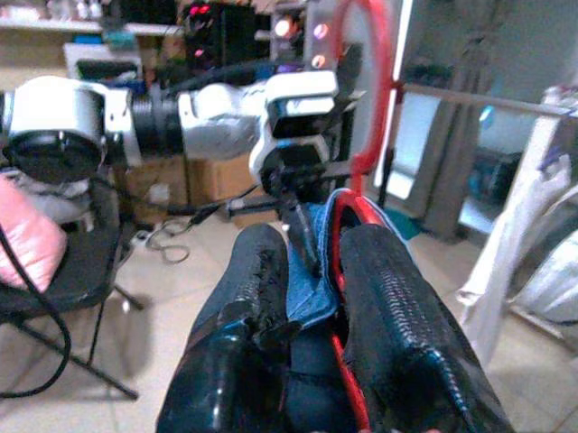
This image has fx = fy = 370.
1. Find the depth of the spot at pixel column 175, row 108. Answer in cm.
30.3
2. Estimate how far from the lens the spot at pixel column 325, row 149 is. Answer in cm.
27.4
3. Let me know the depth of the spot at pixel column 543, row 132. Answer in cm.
107.2
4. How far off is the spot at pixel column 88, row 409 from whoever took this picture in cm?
96.6
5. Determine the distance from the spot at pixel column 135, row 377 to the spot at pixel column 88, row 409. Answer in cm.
12.8
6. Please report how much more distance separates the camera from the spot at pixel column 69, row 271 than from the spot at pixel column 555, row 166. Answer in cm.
26.3
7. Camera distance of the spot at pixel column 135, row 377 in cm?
104.3
